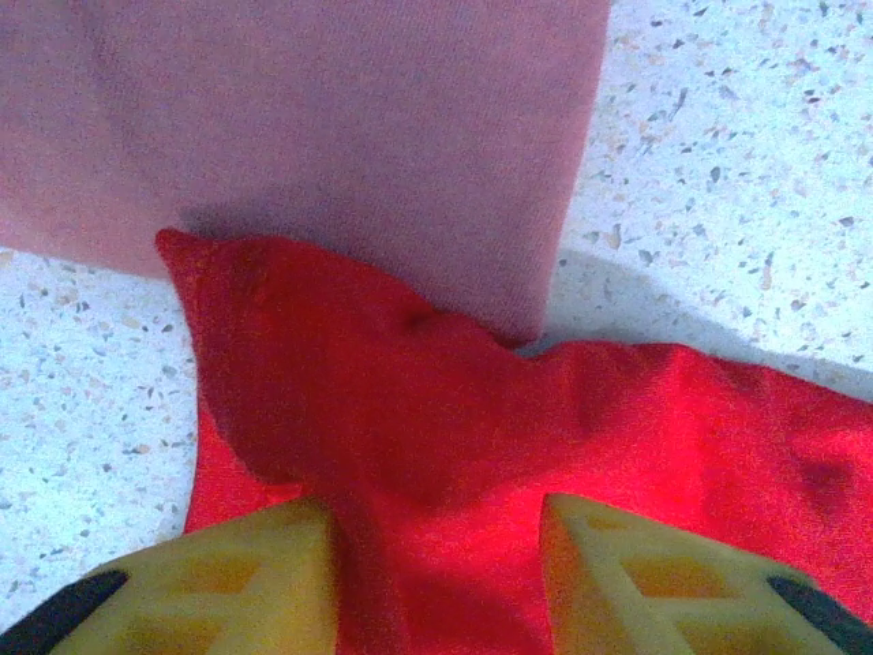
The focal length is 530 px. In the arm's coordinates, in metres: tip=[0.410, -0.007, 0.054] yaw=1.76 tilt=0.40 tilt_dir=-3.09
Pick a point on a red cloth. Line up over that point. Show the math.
Red cloth: at (404, 481)
Where the gripper would land: (439, 483)
Gap right in the image ≈ -0.007 m
Gap up in the image ≈ 0.001 m
Image right, in the arm's axes = (cos(yaw), sin(yaw)) = (cos(1.76), sin(1.76)) = (-0.188, 0.982)
Image up, in the arm's axes = (-sin(yaw), cos(yaw)) = (-0.982, -0.188)
Move = gap right · image right + gap up · image up = -0.007 · (-0.188, 0.982) + 0.001 · (-0.982, -0.188) = (0.000, -0.007) m
Goal = tip + move = (0.410, -0.007) + (0.000, -0.007) = (0.410, -0.014) m
Length of the move = √(0.000² + (-0.007)²) = 0.007 m
Lined up to begin with (within 0.02 m)? 0.007 < 0.02, so yes
